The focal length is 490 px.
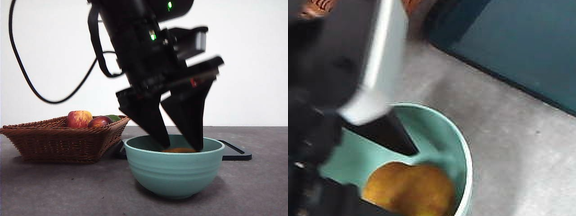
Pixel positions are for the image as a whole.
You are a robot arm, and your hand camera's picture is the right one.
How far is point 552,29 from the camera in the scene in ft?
1.390

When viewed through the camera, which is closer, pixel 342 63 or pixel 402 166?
pixel 342 63

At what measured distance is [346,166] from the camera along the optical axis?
37.4cm

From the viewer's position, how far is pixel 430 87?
1.428ft

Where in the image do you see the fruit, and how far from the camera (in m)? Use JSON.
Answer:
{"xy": [408, 197], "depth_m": 0.339}

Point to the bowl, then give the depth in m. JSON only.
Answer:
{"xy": [451, 156], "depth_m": 0.368}

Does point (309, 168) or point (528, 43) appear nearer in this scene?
point (309, 168)

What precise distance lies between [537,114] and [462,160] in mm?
85

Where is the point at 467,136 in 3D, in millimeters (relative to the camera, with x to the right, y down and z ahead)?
(29, 23, 403)

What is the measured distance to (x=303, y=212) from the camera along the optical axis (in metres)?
0.251

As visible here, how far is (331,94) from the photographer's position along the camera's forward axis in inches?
7.99

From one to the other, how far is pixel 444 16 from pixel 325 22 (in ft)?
0.853

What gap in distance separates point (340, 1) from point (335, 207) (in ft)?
0.374

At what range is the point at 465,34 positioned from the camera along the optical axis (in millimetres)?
447

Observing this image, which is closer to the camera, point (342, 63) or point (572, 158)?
point (342, 63)

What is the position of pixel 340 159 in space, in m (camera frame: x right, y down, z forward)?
(-0.070, 0.039, 0.372)

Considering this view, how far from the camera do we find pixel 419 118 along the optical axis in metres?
0.357

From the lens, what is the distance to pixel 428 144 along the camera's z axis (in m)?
0.379

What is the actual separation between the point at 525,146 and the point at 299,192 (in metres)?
0.192
